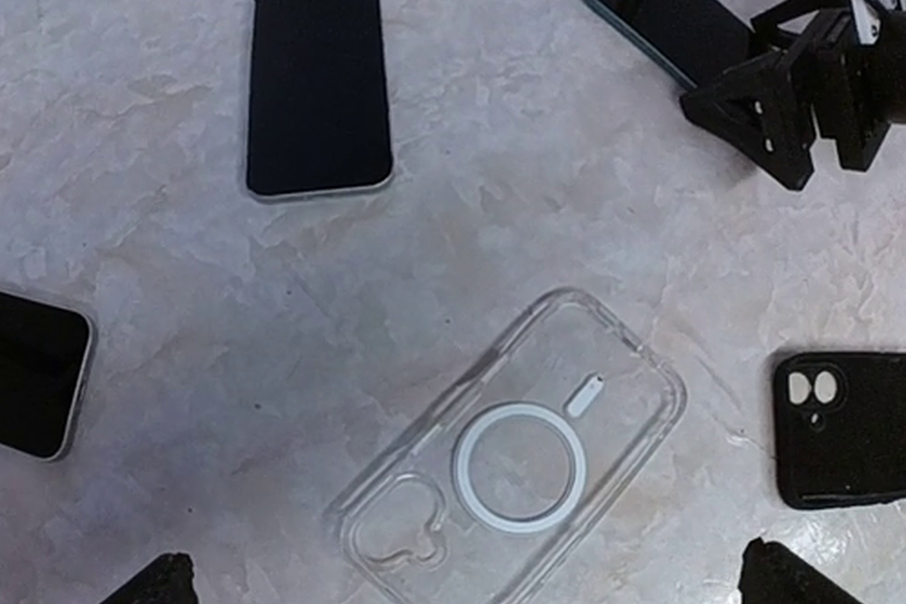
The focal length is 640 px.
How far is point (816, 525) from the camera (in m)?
0.258
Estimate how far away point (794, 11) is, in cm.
30.7
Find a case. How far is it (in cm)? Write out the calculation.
Position in the image: (469, 510)
Edges: (442, 396), (582, 536)
Size in pixels = sqrt((582 - 442)^2 + (536 - 396)^2) = 198 px
True size ≈ 8.5 cm
Distance = focal length * true size / size in pixels = 640 * 8.5 / 198 = 27.5 cm
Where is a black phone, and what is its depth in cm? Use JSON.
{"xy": [872, 427], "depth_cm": 27.3}
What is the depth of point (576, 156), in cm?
31.4
